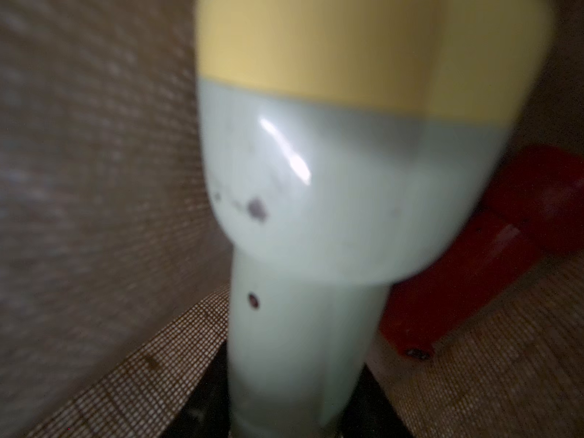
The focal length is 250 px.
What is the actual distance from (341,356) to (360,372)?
0.043 ft

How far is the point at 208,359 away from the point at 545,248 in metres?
0.170

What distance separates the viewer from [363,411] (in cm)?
6.7

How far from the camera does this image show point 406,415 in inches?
5.60

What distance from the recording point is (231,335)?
0.073 m

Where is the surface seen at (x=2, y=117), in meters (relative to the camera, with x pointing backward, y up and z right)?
(-0.038, 0.015, -0.047)

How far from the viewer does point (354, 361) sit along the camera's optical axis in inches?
2.73

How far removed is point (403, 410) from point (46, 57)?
197 mm

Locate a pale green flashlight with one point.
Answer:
[318,212]

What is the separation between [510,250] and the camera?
0.366ft

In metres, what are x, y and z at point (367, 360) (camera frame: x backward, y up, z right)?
(-0.174, -0.093, 0.052)

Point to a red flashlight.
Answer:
(508, 258)

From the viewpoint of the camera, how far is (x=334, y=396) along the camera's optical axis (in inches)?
2.74

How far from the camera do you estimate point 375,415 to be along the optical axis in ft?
0.206

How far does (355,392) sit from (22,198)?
88 mm

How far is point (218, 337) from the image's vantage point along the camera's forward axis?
144 millimetres
